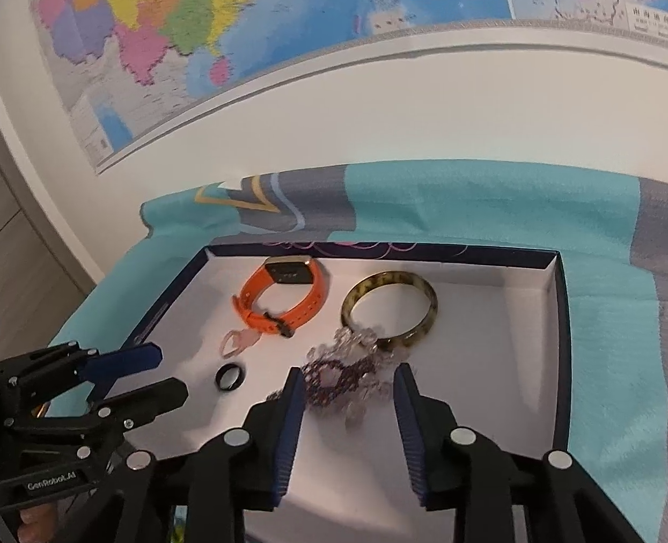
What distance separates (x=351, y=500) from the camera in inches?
4.94

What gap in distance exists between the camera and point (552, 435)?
0.103 metres

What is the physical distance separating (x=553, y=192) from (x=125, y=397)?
301mm

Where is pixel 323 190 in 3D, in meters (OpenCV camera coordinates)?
(-0.011, -0.078, 0.310)

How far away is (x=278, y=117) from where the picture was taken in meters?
0.301

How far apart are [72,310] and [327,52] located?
1458 mm

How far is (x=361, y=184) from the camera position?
0.938ft

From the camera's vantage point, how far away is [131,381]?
223mm

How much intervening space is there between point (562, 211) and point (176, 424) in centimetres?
31.8

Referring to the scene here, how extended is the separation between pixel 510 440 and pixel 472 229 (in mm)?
175

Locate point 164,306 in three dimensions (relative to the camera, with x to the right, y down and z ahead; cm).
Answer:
(-15.2, 2.9, 26.5)

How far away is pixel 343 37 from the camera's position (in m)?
0.216

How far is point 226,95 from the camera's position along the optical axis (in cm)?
30.7

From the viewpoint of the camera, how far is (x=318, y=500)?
0.129 metres

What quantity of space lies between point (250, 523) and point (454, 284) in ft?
0.610

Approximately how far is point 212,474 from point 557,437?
0.124m

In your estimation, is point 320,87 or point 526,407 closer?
point 526,407

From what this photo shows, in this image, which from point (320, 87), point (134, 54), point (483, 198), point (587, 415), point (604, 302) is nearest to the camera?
point (587, 415)

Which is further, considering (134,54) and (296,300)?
(134,54)

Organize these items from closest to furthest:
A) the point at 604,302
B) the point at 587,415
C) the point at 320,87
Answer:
the point at 587,415, the point at 604,302, the point at 320,87

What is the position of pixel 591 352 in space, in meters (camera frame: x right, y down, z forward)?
(0.139, 0.041, 0.134)

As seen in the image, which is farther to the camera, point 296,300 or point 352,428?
point 296,300

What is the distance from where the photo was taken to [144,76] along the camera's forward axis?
0.330 meters
